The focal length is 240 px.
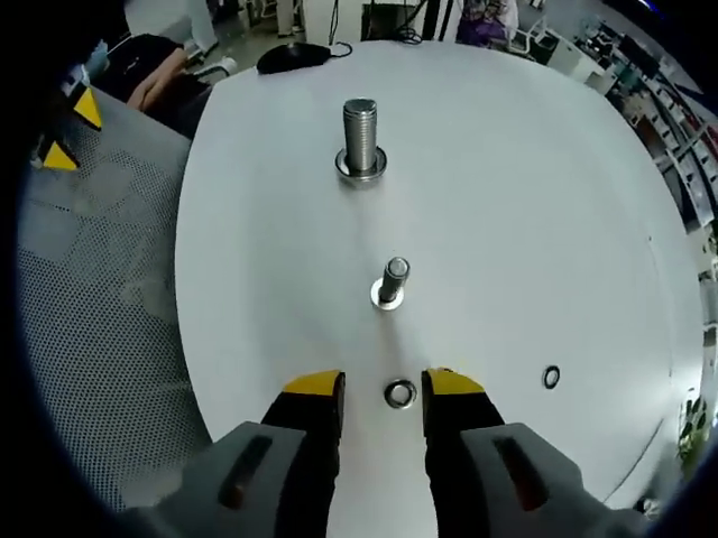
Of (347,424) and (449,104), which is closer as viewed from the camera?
(347,424)

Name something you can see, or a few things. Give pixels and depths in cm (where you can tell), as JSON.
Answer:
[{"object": "washer", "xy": [398, 392], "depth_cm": 13.0}, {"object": "small stud", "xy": [393, 280]}, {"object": "large stud", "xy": [360, 137], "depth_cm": 12.4}, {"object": "table", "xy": [526, 191], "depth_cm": 17.7}]

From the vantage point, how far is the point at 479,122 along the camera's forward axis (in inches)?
7.94

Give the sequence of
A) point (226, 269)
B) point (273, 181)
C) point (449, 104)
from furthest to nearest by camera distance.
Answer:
point (449, 104) > point (273, 181) > point (226, 269)

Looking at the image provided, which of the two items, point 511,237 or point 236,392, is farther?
point 511,237

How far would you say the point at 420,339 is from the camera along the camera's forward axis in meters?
0.140

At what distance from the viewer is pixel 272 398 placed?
0.126m

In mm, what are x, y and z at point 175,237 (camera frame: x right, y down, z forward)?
(-179, -29, 157)

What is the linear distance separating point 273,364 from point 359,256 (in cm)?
9.1

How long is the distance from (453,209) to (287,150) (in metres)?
0.148

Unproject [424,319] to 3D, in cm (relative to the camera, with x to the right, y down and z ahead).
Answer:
(3.1, 3.1, 14.3)

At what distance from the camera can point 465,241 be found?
159 millimetres

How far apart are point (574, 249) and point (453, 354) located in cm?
15.8

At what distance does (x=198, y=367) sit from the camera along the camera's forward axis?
0.418ft

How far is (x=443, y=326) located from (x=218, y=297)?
15.6 centimetres

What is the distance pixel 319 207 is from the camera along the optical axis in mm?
163

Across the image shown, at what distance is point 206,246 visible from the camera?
0.153 metres

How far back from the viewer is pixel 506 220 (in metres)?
0.166
